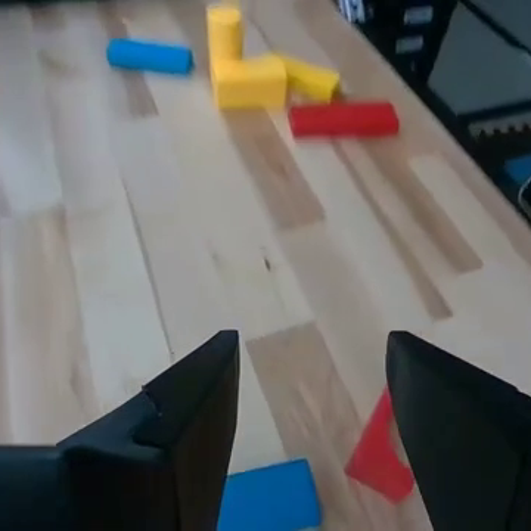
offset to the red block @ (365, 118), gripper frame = Right: 6.5 cm, up: 3.8 cm, forward: 31.9 cm
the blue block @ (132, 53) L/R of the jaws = Left
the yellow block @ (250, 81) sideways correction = Left: 3.1 cm
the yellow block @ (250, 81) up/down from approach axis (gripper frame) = Up: 6.7 cm
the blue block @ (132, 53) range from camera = 43.0 cm
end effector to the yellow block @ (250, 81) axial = 33.1 cm
